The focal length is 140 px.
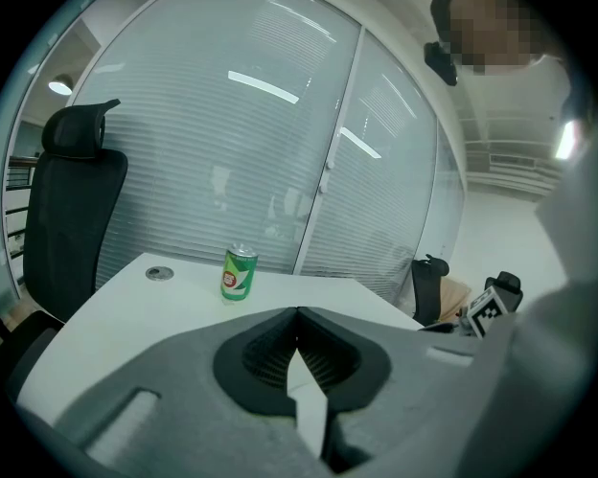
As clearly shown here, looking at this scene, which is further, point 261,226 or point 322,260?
point 322,260

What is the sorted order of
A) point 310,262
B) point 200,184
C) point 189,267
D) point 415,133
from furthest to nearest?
point 415,133, point 310,262, point 200,184, point 189,267

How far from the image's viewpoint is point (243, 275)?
0.264 meters

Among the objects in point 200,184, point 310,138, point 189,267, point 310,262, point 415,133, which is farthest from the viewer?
point 415,133

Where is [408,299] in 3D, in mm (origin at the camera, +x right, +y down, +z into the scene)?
(1038, 571, 1118)

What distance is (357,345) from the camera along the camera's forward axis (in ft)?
0.169

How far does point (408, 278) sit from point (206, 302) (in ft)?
4.786

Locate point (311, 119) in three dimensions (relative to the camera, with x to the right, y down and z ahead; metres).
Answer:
(0.048, -0.440, 0.440)

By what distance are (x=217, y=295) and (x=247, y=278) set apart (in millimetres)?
82

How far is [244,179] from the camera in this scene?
0.416 m

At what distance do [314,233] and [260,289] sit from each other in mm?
307

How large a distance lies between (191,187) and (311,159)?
16.14 inches

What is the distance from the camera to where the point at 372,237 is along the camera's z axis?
0.725 meters

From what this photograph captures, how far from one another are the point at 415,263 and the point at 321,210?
100.6 cm

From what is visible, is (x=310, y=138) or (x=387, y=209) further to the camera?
(x=387, y=209)

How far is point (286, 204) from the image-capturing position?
0.492m

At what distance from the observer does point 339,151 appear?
0.515m

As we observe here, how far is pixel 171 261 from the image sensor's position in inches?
12.36

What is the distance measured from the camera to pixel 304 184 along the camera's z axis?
19.60 inches

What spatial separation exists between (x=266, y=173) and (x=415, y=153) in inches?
40.65

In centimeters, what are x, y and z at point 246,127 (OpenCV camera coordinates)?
(-16.2, -34.8, 37.1)

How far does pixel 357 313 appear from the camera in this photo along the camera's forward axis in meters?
0.361

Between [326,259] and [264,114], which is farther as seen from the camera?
[326,259]
